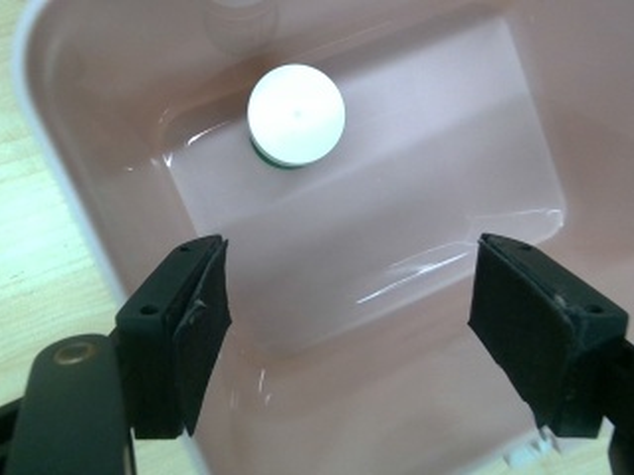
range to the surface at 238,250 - 9 in
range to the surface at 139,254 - 5 in
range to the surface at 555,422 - 3 in
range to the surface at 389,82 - 9 in
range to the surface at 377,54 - 9 in
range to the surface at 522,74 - 10 in
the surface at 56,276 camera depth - 8 in
